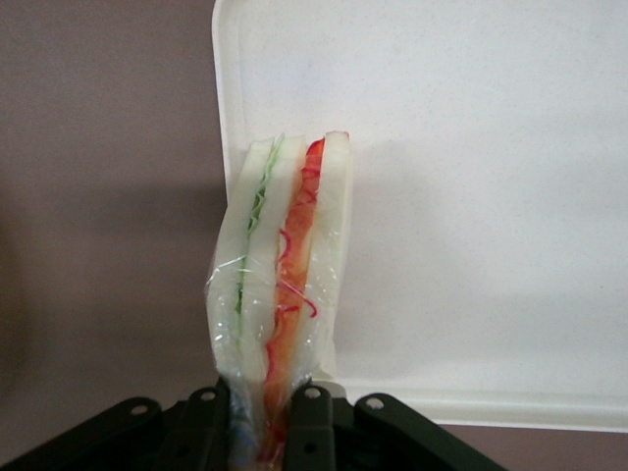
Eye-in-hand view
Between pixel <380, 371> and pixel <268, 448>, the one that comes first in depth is pixel <268, 448>.
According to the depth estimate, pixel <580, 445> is 0.257 metres from the camera.
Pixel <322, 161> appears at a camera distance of 0.169 metres.
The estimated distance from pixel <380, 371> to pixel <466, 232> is 0.107 metres.
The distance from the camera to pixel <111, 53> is 0.211 metres.
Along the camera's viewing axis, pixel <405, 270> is 0.231 metres out.
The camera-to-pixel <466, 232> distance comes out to 0.221 metres.
